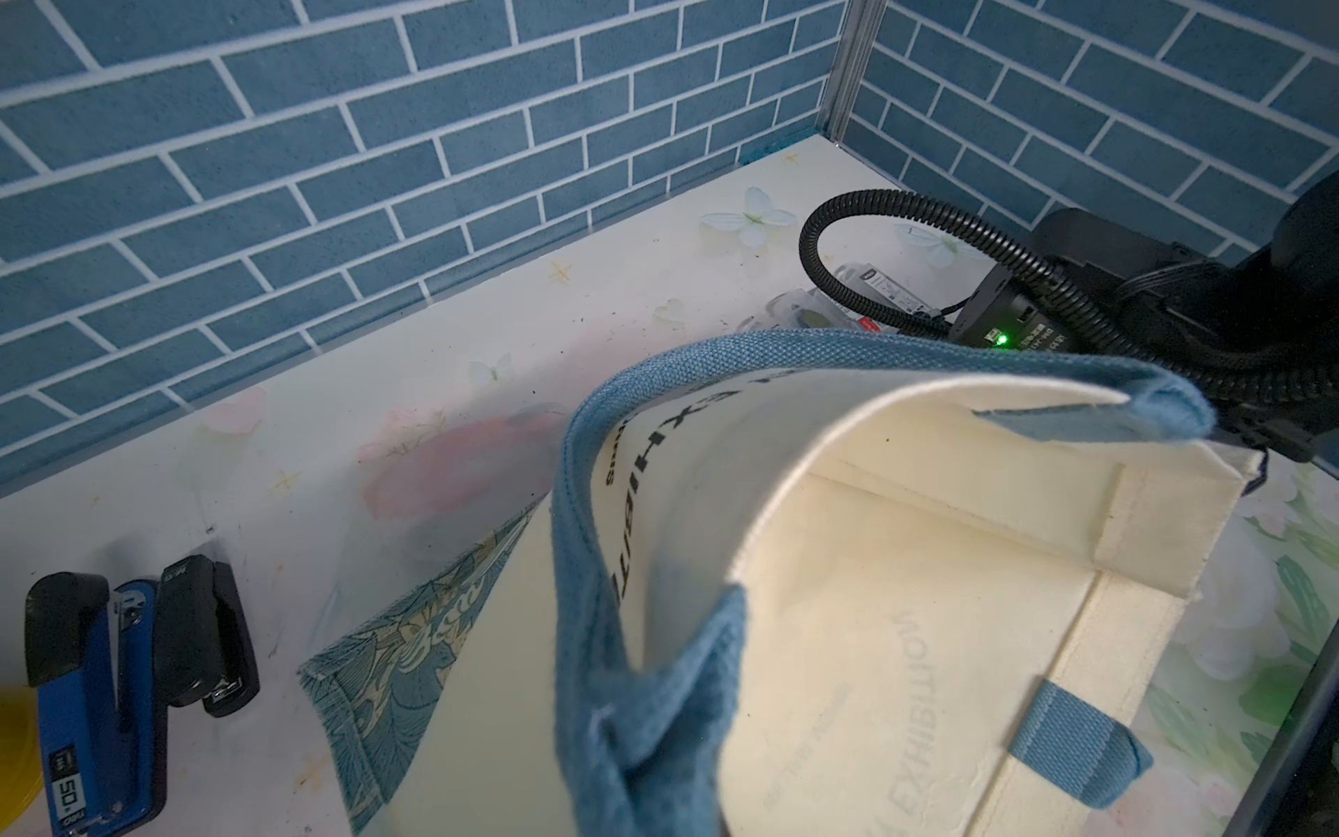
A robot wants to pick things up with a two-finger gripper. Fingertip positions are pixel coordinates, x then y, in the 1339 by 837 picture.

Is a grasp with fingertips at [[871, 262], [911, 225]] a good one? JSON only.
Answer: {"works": true}

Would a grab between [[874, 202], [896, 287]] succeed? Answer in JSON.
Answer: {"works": true}

